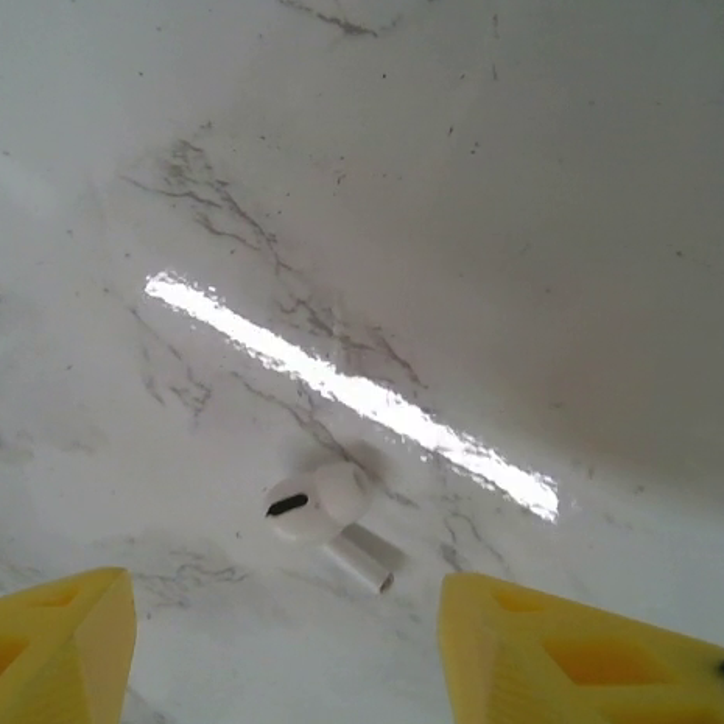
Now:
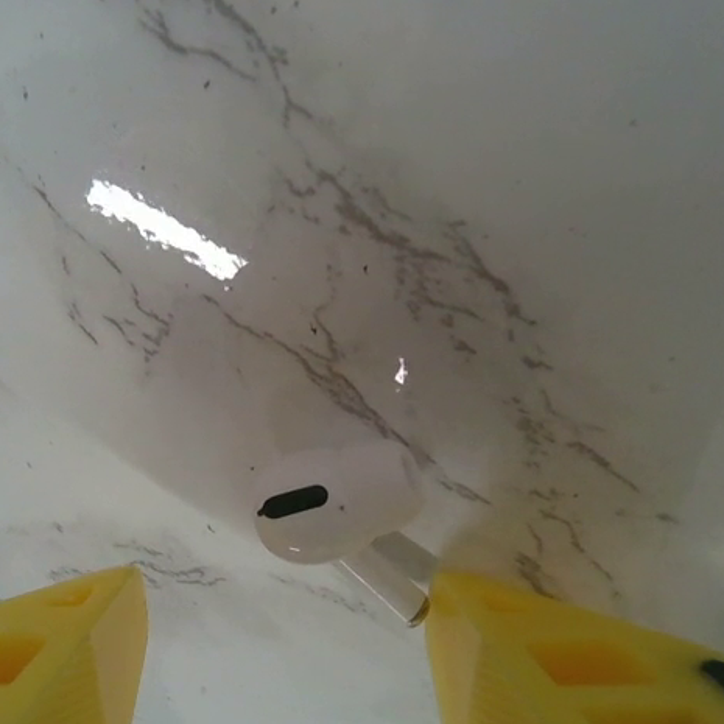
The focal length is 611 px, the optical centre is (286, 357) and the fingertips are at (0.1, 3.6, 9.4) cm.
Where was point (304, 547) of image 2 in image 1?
[295, 536]
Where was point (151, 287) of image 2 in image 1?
[199, 367]
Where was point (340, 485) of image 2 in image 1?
[315, 490]
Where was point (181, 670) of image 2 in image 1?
[217, 658]
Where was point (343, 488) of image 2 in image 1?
[317, 492]
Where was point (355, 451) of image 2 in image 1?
[325, 468]
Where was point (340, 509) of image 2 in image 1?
[316, 507]
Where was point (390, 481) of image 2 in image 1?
[347, 487]
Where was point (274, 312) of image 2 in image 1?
[275, 382]
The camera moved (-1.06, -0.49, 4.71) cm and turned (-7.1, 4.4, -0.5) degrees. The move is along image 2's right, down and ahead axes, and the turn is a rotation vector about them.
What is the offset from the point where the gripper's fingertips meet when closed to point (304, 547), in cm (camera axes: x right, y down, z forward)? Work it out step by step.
Same point in image 1: (295, 536)
Lens distortion: small
Without the rotation = (295, 536) rotated by (7.1, -4.4, 0.5) degrees = (247, 456)
Disparity in y = 456 - 547 = -91 px
Pixels from centre = 456 - 357 = 99 px
Depth = (focal length * move down - pixels from centre * move ahead) / disparity = (611 * (-0.49) - 99 * 4.71) / (-91) = (-299.39 - 466.29) / (-91) = -765.68 / (-91) = 8.4 cm
Right of the camera = (x - centre x) * depth / focal length = (304 - 286) * 8.4 / 611 = 0.2 cm
Down from the camera = (y - centre y) * depth / focal length = (547 - 357) * 8.4 / 611 = 2.6 cm
Offset = (right, down, depth) - fingertips = (0.2, 2.6, 8.4) - (0.1, 3.6, 9.4) = (0.1, -1.0, -1.0) cm
Between the fingers? maybe
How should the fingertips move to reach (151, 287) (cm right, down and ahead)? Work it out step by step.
Same point in image 1: (199, 367)
Lens distortion: small
Without the rotation = (199, 367) rotated by (7.1, -4.4, 0.5) degrees = (150, 290)
Disparity in y = 290 - 287 = 3 px, too small to triangulate
Depth by eye ~ 8.5 cm
Right of the camera = (x - centre x) * depth / focal length = (151 - 286) * 8.5 / 611 = -1.9 cm
Down from the camera = (y - centre y) * depth / focal length = (287 - 357) * 8.5 / 611 = -1.0 cm
Offset = (right, down, depth) - fingertips = (-1.9, -1.0, 8.5) - (0.1, 3.6, 9.4) = (-2.0, -4.6, -0.9) cm
Between the fingers? no
